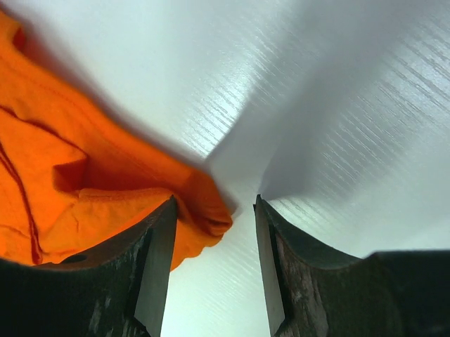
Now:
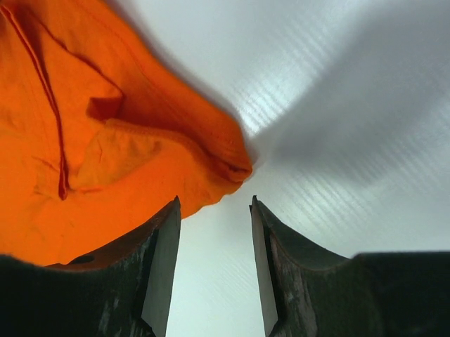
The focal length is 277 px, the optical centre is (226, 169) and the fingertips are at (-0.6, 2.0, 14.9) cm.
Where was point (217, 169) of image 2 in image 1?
[197, 223]
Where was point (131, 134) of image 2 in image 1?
[110, 202]
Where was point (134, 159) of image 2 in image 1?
[116, 225]
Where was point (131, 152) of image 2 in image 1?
[112, 219]
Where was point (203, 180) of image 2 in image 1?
[184, 235]
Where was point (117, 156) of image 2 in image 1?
[98, 224]
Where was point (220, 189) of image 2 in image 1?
[201, 243]
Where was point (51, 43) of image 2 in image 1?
[1, 113]
